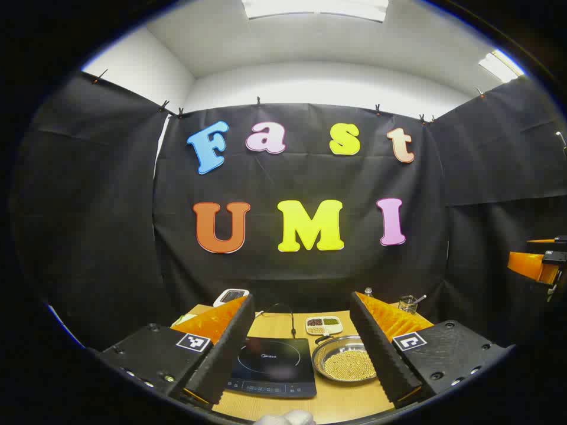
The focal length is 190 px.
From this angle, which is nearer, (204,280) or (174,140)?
(204,280)

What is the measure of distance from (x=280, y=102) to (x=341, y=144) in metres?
0.529

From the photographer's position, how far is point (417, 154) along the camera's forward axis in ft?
3.013

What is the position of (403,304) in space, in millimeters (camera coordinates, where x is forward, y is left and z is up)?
(673, -560, -510)

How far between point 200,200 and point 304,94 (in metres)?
1.088

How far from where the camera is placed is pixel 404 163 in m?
0.932

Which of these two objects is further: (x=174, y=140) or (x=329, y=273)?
(x=174, y=140)

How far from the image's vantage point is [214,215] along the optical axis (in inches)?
37.21

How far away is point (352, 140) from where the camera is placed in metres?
0.973

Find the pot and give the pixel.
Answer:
(346, 360)

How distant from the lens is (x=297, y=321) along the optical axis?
710 mm

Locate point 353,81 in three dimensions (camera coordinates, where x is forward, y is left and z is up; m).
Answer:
(1.092, -0.513, 1.211)

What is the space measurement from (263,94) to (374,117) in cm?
80.8

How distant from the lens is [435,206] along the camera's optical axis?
848 millimetres

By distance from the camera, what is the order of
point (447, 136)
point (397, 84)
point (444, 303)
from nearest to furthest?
point (444, 303), point (447, 136), point (397, 84)

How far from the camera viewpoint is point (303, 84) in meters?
1.137

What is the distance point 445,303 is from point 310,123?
146.9 centimetres

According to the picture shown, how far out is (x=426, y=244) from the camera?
82.9cm
